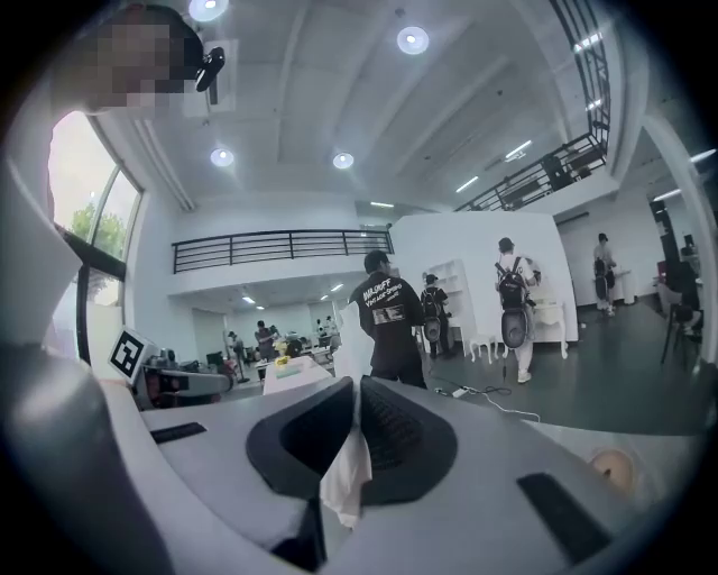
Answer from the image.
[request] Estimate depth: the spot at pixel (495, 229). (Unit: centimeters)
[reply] 190cm.
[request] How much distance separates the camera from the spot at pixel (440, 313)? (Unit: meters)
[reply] 2.64m.
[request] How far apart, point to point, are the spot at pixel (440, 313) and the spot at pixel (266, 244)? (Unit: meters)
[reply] 3.19m.
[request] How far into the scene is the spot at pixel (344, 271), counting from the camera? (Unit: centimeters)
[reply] 312cm.
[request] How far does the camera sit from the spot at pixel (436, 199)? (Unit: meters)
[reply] 4.53m.
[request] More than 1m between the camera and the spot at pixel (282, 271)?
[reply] Yes.
